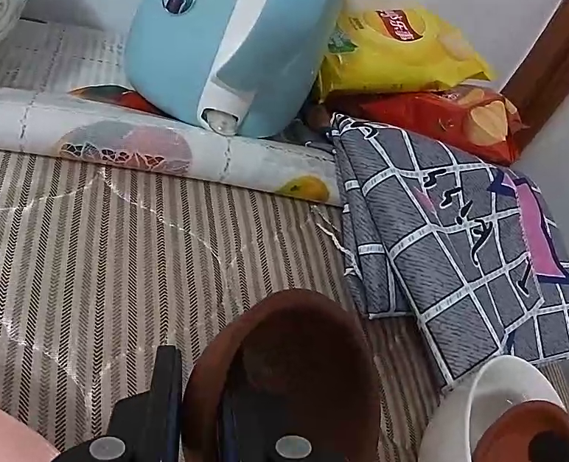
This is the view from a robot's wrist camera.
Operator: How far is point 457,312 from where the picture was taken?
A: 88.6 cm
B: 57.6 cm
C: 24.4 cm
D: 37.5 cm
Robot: C: 24.4 cm
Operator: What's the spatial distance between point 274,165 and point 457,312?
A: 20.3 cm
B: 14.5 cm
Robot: B: 14.5 cm
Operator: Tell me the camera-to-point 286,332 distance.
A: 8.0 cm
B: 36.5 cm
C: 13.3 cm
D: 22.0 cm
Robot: C: 13.3 cm
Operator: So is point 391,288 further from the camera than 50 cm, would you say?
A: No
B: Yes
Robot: A: No
